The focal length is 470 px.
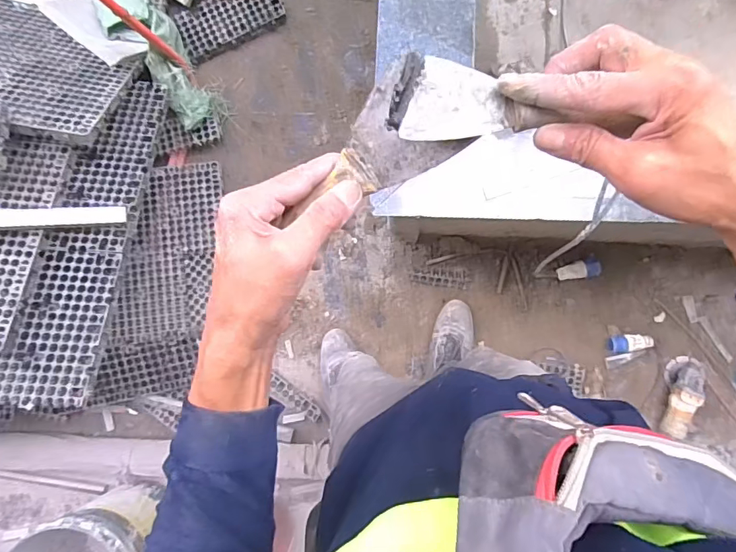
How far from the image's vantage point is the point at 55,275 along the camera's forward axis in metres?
1.162

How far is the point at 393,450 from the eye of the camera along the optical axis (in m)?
0.409

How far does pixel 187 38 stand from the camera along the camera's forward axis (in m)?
1.510

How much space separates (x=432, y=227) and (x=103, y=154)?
89.9 cm

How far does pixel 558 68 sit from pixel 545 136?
45mm

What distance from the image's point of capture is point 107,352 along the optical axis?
1.339 metres

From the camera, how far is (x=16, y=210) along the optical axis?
1.184 metres

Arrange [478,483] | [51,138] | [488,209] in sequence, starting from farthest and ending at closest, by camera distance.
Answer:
1. [51,138]
2. [488,209]
3. [478,483]

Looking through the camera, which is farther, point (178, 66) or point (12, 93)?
point (178, 66)

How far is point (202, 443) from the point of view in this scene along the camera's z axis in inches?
12.41

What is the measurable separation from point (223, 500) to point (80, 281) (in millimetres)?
1037

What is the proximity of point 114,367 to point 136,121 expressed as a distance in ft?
2.294

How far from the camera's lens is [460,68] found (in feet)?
0.926

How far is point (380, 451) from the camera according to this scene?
1.400 ft

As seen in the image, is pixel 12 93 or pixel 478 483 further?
pixel 12 93

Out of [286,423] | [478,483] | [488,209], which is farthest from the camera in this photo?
[286,423]

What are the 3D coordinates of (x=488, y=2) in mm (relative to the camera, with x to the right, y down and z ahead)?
(347, -786, 1300)

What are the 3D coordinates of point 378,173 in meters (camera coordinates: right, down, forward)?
(0.007, -0.069, 0.310)

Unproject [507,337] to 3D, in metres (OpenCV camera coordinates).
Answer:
(0.430, 0.188, 1.433)

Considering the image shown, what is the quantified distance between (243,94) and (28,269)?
79.0 cm

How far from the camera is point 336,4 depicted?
150.7cm

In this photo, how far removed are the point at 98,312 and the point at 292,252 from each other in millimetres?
1064
